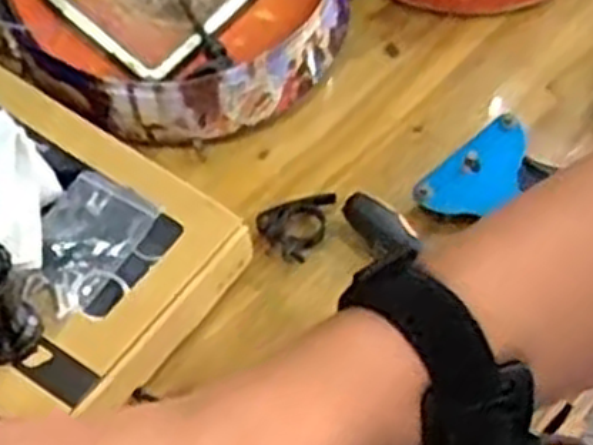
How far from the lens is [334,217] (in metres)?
0.843

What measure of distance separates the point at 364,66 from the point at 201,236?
0.251m

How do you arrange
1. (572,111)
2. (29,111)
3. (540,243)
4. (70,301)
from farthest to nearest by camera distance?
1. (572,111)
2. (29,111)
3. (70,301)
4. (540,243)

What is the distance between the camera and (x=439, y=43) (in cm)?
96.1

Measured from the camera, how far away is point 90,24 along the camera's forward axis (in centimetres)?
85.6

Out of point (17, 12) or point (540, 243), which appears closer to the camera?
point (540, 243)

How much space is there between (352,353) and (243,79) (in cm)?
57.7

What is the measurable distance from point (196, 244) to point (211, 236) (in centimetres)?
1.4

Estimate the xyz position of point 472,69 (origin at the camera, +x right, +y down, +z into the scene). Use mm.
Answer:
(168, -146, 959)

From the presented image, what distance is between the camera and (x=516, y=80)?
3.113ft

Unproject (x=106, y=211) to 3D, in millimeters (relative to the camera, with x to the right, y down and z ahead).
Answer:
(-141, -7, 770)

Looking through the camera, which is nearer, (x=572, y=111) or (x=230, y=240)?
(x=230, y=240)

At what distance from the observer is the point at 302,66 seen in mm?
871

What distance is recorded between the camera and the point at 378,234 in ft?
2.649

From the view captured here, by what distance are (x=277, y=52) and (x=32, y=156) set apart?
0.722 ft

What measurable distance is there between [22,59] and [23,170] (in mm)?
218

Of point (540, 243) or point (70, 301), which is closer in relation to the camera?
point (540, 243)

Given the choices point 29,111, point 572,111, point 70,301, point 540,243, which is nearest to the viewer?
point 540,243

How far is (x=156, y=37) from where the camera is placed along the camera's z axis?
86.0 centimetres

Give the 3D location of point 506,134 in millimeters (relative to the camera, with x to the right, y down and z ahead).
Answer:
(183, -76, 868)

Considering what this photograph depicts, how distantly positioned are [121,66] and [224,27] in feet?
0.300

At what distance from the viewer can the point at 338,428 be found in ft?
0.861

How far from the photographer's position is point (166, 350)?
0.763 meters
